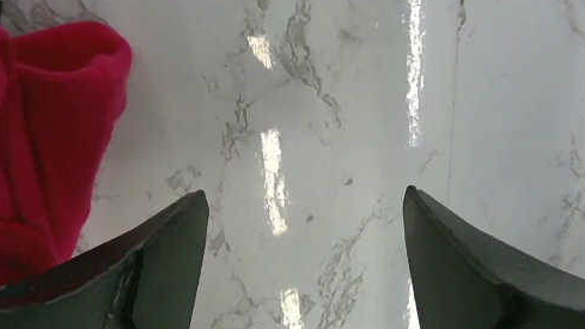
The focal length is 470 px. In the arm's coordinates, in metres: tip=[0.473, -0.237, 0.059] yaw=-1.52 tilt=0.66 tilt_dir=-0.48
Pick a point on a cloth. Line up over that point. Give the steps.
Cloth: pixel (18, 113)
Going straight down, the gripper lands at: (267, 159)
Error right in the picture ≈ -0.072 m
Error up in the picture ≈ 0.037 m
Picture right, in the arm's axes = (cos(yaw), sin(yaw)) = (cos(-1.52), sin(-1.52)) = (0.051, -0.999)
Picture up, in the arm's axes = (-sin(yaw), cos(yaw)) = (0.999, 0.051)
Move = error right × picture right + error up × picture up = -0.072 × (0.051, -0.999) + 0.037 × (0.999, 0.051) = (0.033, 0.074) m
New position = tip + move = (0.473, -0.237) + (0.033, 0.074) = (0.506, -0.163) m
Distance to move = √(0.033² + 0.074²) = 0.081 m
Lined up to begin with (within 0.02 m)? 0.081 ≥ 0.02, so no
